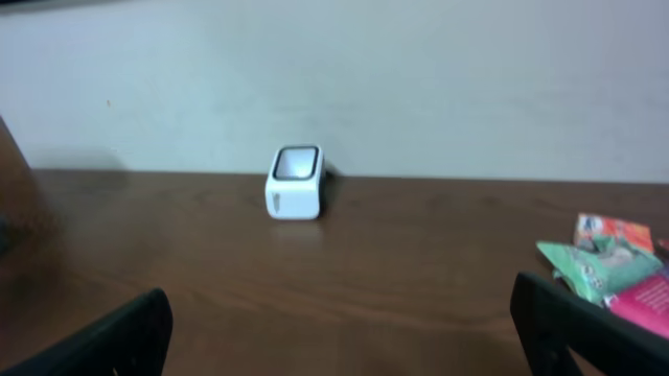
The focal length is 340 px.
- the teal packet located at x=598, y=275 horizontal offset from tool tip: Right 0.275 metres.
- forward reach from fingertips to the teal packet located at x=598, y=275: 0.208 metres.
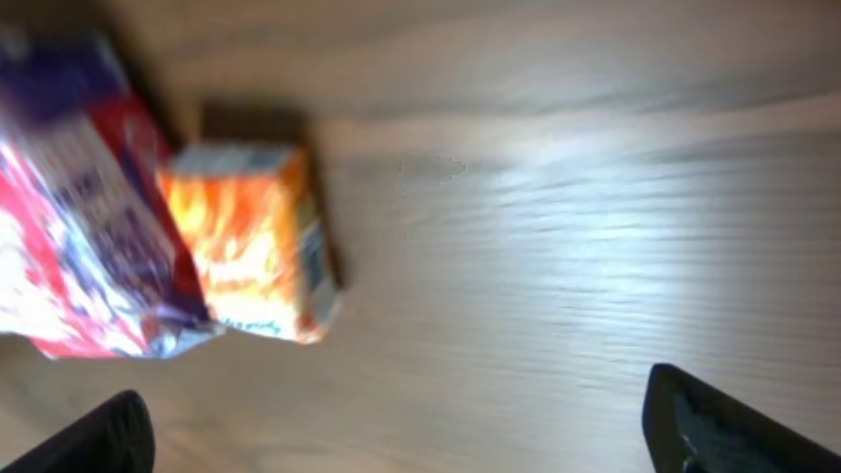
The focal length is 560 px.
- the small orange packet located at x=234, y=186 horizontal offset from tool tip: Left 0.049 metres.
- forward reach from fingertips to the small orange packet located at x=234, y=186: 0.102 metres.
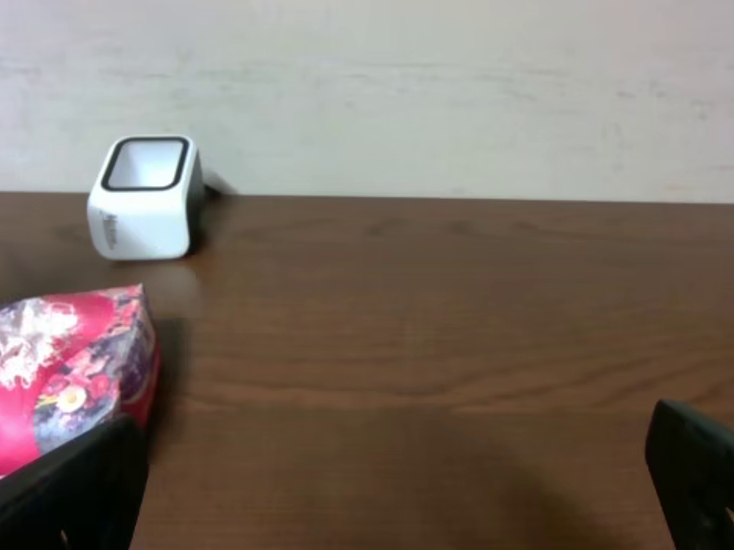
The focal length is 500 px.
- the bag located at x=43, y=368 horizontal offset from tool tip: Left 0.177 metres.
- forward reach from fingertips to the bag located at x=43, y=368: 0.136 metres.
